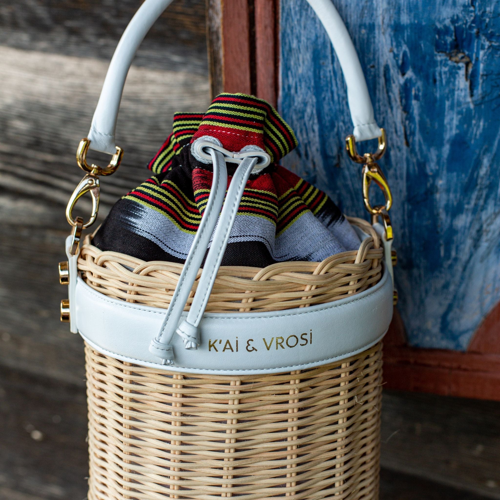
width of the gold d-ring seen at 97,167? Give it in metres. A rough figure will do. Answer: 0.03 m
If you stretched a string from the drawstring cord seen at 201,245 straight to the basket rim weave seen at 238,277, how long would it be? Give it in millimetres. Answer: 27 mm
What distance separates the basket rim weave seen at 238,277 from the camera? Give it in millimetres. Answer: 378 mm
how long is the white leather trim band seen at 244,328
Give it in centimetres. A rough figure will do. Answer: 16 cm
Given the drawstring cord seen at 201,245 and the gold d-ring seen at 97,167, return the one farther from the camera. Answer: the gold d-ring
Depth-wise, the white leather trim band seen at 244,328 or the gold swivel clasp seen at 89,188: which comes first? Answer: the white leather trim band
